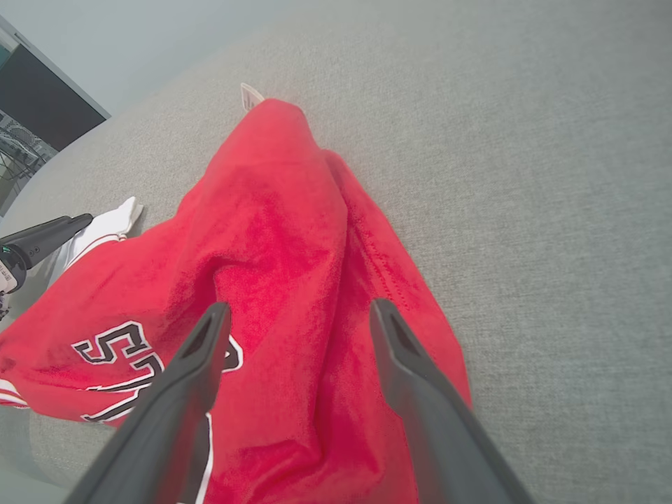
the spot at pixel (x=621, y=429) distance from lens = 11.6 cm.
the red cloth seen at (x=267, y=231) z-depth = 16.4 cm.
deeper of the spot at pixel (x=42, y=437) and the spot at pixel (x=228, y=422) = The spot at pixel (x=42, y=437).
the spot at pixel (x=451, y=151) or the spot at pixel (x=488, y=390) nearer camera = The spot at pixel (x=488, y=390).
